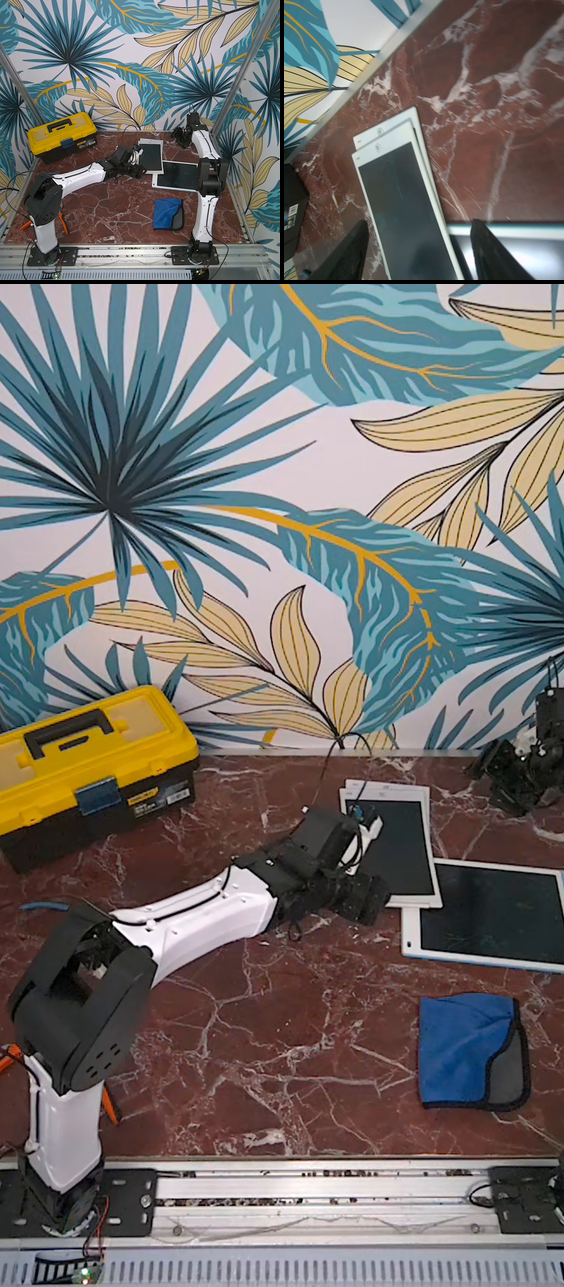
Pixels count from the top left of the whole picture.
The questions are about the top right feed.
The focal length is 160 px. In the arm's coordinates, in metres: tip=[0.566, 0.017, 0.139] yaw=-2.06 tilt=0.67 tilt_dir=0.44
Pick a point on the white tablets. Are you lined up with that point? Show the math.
White tablets: pixel (404, 193)
Spot straight below the gripper: (471, 174)
Offset right in the image ≈ -0.102 m
Offset up in the image ≈ -0.046 m
Image right, in the arm's axes = (cos(yaw), sin(yaw)) = (cos(-2.06), sin(-2.06)) = (-0.470, -0.883)
Image up, in the arm's axes = (-sin(yaw), cos(yaw)) = (0.883, -0.470)
Move = offset right · image right + offset up · image up = -0.102 · (-0.470, -0.883) + (-0.046) · (0.883, -0.470) = (0.007, 0.112) m
Goal = tip + move = (0.566, 0.017) + (0.007, 0.112) = (0.573, 0.129) m
Length of the move = √(0.007² + 0.112²) = 0.112 m
Lined up (within 0.02 m)? 0.112 ≥ 0.02, so no
